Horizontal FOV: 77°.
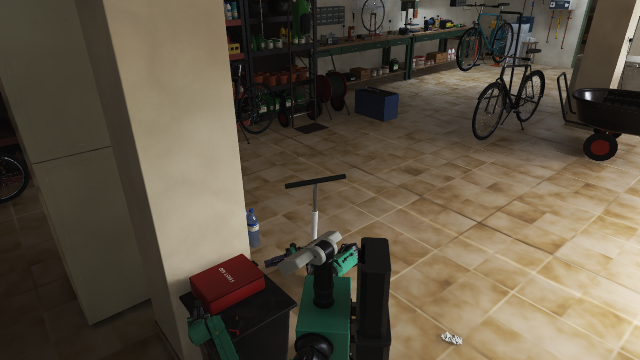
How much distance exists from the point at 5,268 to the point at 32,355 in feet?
3.362

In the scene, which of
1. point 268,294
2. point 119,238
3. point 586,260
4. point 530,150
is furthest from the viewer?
point 530,150

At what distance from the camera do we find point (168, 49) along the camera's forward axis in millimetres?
1488

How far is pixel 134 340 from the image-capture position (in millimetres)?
2336

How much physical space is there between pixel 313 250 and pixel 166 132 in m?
0.815

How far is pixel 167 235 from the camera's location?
1743 mm

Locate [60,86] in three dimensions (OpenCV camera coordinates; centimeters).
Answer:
(-121.5, -43.8, 189.8)

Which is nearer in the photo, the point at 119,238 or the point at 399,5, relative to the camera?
the point at 119,238

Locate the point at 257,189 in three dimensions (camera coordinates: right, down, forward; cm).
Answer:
(-61.7, 9.4, 399.8)

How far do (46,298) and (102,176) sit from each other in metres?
1.132

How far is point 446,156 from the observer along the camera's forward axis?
4.682 meters

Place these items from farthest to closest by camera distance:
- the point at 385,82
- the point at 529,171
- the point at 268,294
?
the point at 385,82 > the point at 529,171 > the point at 268,294

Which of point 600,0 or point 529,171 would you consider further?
point 600,0

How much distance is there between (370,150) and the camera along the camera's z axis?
4.870 metres

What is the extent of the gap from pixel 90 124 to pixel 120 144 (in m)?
0.453

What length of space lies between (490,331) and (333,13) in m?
6.075

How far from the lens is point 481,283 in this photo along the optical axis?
273.7 cm

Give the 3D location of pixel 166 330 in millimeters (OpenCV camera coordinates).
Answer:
(-834, 817, 2200)

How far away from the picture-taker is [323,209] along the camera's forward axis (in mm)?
3638

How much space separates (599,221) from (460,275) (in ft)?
5.030

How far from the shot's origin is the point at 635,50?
8.099m

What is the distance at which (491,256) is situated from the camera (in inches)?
118.10

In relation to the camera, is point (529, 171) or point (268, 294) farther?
point (529, 171)
